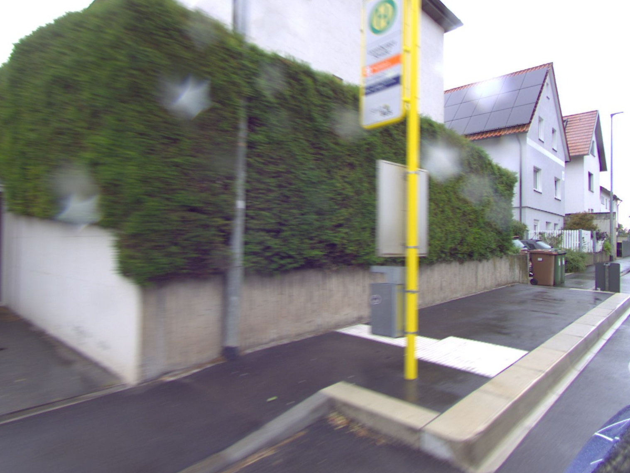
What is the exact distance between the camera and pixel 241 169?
454cm

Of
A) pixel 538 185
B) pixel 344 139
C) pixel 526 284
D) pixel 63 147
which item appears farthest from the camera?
pixel 538 185

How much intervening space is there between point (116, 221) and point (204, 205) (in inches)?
32.6

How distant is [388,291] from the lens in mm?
6864

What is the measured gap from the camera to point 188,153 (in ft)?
12.4

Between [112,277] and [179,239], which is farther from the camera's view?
[112,277]

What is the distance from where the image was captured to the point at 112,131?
142 inches

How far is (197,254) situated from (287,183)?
143cm

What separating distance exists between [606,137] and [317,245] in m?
37.8

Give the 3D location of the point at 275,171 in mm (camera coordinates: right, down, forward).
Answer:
(-458, -716, 4658)

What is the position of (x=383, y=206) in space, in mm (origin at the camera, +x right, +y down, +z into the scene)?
(591, -256, 3697)

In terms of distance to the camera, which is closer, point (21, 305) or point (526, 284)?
point (21, 305)

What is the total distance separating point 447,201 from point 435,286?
1.56 m

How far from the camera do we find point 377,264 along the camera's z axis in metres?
4.07

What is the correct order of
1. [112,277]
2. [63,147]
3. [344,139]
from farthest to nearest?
[344,139] > [63,147] > [112,277]

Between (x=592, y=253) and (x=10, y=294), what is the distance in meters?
22.6

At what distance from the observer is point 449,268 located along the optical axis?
8661 millimetres

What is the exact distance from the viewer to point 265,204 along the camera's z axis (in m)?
4.57

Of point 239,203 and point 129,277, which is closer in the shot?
point 129,277

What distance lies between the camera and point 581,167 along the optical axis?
31103 millimetres

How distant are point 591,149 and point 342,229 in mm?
31442

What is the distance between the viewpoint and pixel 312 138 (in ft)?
16.5

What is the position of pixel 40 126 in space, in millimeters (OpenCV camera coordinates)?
(-3420, -1320, 4822)
